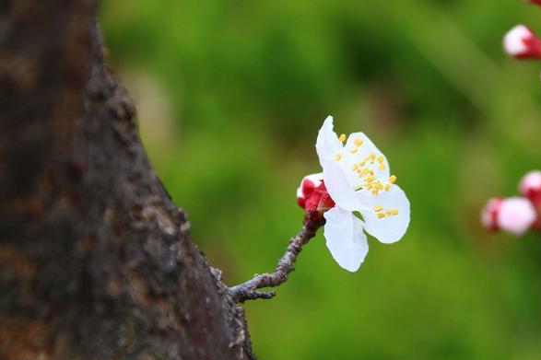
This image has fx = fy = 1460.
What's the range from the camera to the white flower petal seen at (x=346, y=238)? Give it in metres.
0.221 metres.
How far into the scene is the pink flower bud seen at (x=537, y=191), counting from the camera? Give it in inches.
12.2 inches.
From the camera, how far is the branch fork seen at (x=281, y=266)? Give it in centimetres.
21.7 centimetres.
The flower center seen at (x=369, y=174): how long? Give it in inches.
0.6 inches.
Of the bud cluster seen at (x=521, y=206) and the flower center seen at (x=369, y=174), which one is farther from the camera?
The bud cluster.
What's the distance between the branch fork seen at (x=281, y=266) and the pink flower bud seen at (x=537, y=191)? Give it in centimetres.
10.7 centimetres.
